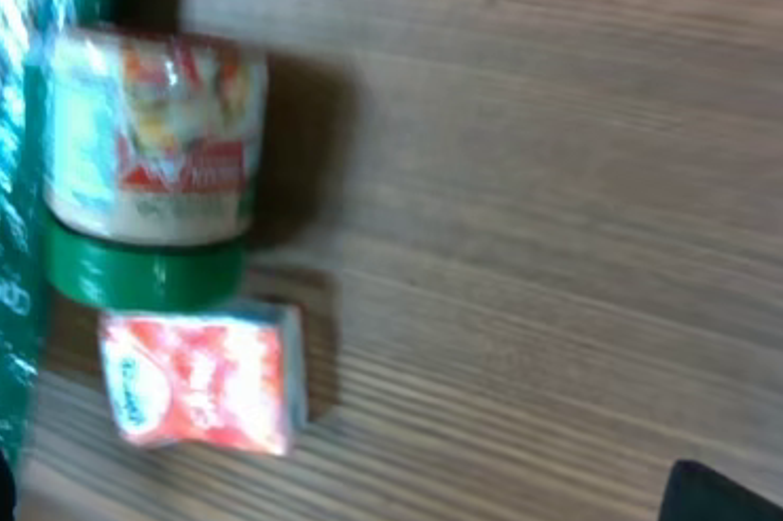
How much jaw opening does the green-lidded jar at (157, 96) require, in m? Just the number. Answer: 0.063
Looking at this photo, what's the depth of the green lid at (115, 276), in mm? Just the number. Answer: 212
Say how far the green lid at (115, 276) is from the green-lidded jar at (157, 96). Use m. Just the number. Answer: 0.057
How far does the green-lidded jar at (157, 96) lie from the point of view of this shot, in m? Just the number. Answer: 0.195
